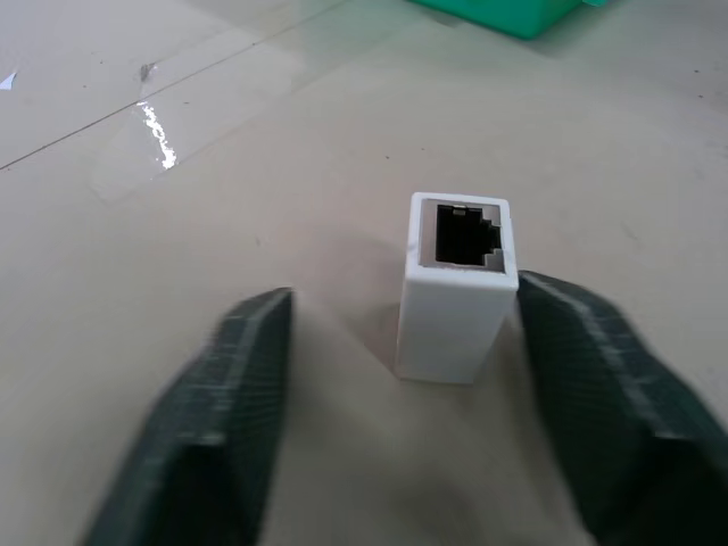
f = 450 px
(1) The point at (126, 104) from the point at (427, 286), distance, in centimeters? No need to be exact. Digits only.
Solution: 15
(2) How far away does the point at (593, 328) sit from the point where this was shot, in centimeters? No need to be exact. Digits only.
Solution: 7
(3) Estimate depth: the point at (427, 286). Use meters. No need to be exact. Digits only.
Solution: 0.08
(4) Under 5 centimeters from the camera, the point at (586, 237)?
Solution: No.
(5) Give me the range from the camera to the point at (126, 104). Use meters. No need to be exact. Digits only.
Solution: 0.16
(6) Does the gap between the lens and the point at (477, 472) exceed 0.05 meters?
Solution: Yes.
